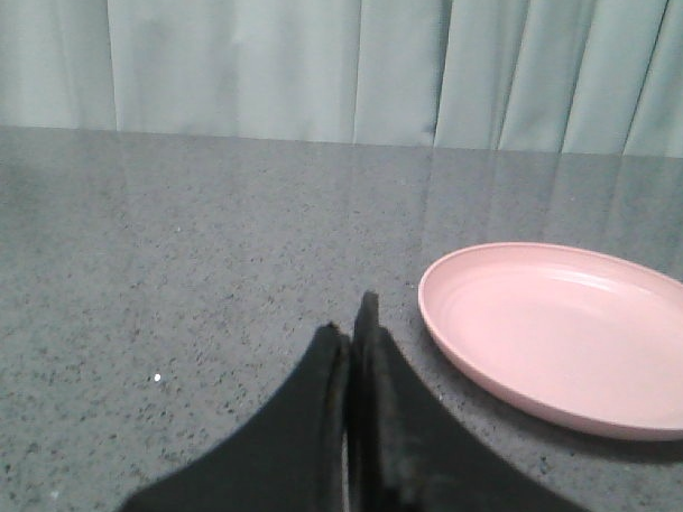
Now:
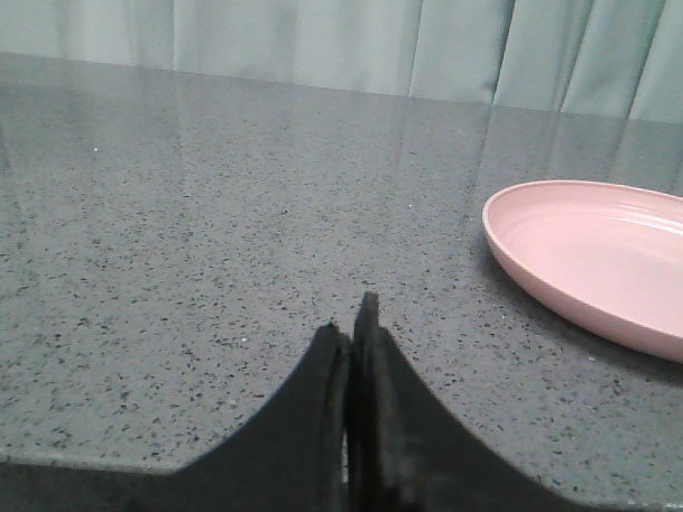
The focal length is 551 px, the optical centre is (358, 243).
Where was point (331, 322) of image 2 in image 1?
hidden
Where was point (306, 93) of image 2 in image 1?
[252, 146]
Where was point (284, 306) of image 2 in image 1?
[231, 407]
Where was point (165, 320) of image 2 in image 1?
[113, 437]
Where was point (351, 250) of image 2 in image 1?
[297, 333]
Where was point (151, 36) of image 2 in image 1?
[92, 97]
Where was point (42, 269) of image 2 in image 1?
out of view
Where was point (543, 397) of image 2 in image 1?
hidden
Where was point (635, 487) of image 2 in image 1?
out of view
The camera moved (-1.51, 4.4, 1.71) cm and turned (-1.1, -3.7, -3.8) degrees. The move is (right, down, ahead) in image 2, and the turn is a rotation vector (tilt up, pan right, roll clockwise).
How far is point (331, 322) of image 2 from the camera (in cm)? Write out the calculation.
Same point in image 1: hidden, so can't triangulate
Depth by eye ≈ 26.8 cm
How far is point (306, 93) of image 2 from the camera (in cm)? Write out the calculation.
Same point in image 1: (252, 146)
Lens distortion: small
Corrected for the turn = (252, 146) rotated by (1.1, 3.7, 3.8) degrees = (295, 130)
Disparity in y = 130 - 93 = 37 px
Pixels from centre = 130 - 243 = -113 px
Depth = (focal length * move down - pixels from centre * move ahead) / disparity = (551 * 4.4 - (-113) * 1.71) / 37 = (2424.4 - (-193.23)) / 37 = 2617.63 / 37 = 70.7 cm
